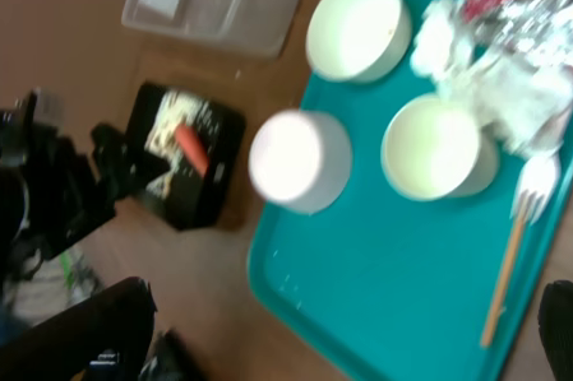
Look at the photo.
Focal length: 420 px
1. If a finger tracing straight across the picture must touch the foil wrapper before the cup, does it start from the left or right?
Right.
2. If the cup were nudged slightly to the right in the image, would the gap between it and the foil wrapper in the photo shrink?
Yes.
